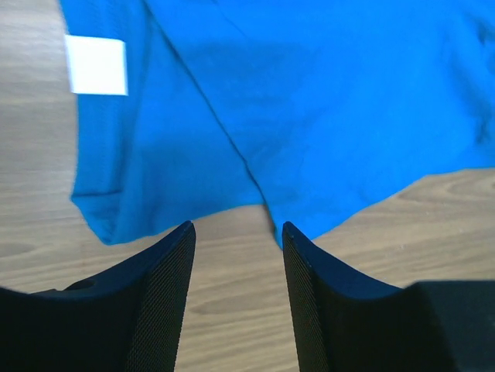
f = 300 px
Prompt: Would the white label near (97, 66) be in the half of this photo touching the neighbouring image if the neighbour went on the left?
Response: yes

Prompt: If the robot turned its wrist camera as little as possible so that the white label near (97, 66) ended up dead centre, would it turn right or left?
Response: left

